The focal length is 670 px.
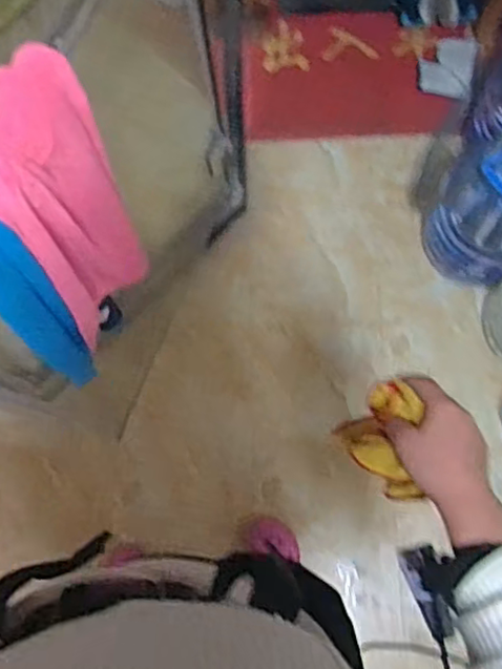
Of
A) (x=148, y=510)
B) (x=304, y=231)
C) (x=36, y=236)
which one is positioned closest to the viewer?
(x=36, y=236)

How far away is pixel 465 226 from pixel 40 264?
3.047 feet

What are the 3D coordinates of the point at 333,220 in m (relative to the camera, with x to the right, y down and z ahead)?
(0.194, -0.270, 1.558)

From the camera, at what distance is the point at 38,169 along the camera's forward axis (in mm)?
540

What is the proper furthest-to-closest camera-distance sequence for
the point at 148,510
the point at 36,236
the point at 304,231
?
the point at 304,231, the point at 148,510, the point at 36,236

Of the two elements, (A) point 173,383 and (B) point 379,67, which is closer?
(A) point 173,383

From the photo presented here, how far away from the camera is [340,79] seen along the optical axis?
1.703m

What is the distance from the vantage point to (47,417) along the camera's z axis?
57.70 inches

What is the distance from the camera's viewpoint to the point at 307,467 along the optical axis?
4.802ft

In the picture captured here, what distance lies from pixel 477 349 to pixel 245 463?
22.54 inches

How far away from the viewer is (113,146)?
1.607 metres

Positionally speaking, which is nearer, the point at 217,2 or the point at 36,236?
the point at 36,236

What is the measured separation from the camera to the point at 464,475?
21.69 inches

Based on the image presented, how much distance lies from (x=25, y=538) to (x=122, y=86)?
1.034 metres

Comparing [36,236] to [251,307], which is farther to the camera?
[251,307]

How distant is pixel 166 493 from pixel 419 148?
39.26 inches

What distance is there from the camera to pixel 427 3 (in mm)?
1608

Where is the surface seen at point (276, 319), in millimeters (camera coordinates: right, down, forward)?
(60, -36, 1551)

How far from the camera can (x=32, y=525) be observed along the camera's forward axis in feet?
4.902

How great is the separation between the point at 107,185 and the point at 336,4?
1.238 metres

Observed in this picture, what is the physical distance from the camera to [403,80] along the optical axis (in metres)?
1.679

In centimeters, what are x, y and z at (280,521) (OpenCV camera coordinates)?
(6.4, 38.6, 143.9)

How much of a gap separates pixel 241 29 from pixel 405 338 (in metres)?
0.878
